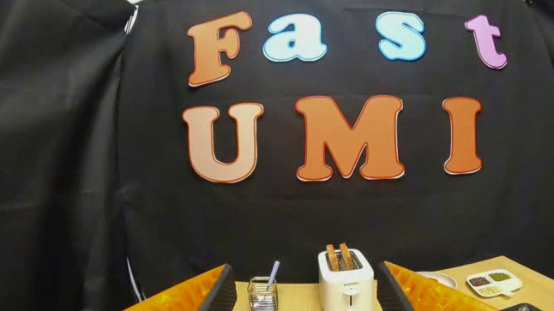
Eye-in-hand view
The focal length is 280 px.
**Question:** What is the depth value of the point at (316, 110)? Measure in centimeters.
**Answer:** Depth: 81.0 cm.

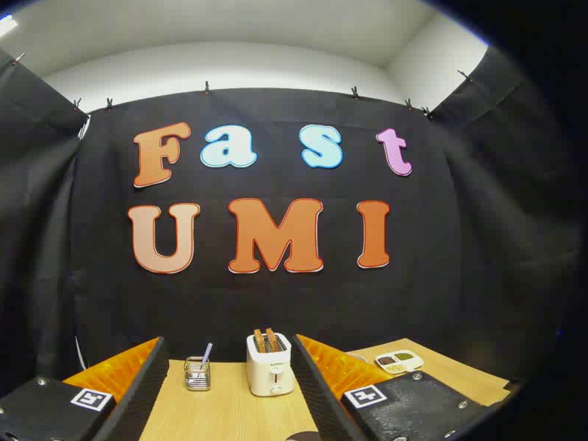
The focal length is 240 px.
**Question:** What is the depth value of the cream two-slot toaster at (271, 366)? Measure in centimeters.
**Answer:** Depth: 44.4 cm.

